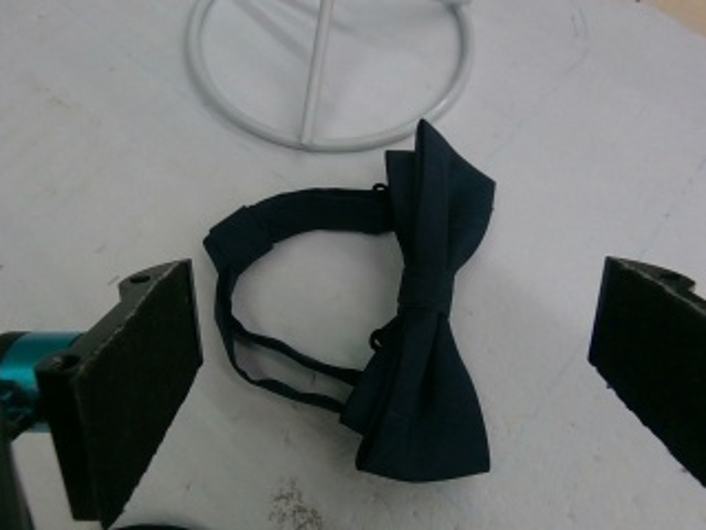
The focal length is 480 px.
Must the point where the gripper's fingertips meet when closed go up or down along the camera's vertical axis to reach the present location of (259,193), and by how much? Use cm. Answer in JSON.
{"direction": "up", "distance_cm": 3.6}

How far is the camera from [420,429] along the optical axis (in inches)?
5.90

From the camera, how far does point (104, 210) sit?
192 mm

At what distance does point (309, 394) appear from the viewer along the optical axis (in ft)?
0.54

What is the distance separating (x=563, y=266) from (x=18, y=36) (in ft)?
0.88

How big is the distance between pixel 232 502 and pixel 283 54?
191mm

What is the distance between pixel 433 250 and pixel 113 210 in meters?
0.13

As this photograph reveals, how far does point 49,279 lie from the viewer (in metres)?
0.18

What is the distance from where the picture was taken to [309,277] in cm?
18.5

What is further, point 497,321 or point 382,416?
point 497,321

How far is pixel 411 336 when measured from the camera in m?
0.15

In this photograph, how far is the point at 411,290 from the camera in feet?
0.53

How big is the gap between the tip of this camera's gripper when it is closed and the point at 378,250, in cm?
7.9

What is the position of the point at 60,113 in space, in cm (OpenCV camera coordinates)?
(-13.0, -6.7, 20.8)

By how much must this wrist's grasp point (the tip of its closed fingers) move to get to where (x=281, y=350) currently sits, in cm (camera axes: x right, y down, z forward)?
(-3.2, 2.3, 5.5)

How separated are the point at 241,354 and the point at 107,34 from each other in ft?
0.56

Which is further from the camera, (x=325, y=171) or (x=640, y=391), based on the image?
(x=325, y=171)

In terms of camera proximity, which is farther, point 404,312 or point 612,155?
point 612,155

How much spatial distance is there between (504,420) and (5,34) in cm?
27.9

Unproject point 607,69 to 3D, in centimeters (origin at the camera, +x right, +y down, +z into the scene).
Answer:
(12.3, -9.4, 23.3)

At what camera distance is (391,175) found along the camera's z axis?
17.5 cm

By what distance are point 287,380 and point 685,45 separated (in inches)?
9.91

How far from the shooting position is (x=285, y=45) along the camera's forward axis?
0.23m

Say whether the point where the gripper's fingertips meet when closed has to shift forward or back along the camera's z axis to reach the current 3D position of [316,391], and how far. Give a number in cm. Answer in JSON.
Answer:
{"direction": "forward", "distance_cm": 5.6}

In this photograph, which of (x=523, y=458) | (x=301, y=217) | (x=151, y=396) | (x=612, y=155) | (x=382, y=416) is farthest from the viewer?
(x=612, y=155)

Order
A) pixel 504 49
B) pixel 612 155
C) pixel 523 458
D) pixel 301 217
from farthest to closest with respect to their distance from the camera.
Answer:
1. pixel 504 49
2. pixel 612 155
3. pixel 301 217
4. pixel 523 458

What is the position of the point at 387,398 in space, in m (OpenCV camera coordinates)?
(0.010, 0.040, 0.144)
